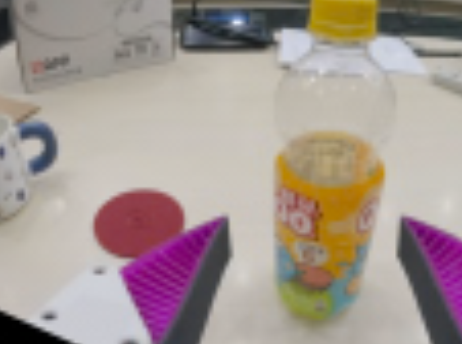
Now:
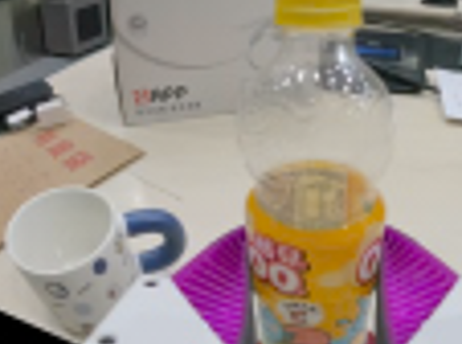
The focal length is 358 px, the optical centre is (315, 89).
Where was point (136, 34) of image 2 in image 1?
[30, 16]
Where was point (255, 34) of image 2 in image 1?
[118, 8]
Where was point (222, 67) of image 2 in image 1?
[95, 37]
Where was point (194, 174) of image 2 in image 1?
[72, 117]
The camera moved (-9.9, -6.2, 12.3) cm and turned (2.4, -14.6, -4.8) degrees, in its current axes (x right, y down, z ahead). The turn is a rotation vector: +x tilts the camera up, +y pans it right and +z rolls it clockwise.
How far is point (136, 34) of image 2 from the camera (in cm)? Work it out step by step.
In image 1: (30, 16)
Lens distortion: too large to triangulate
Estimated depth ≈ 44.2 cm
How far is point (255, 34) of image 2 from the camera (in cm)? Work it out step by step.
In image 1: (118, 8)
Lens distortion: too large to triangulate
Estimated depth ≈ 51.5 cm
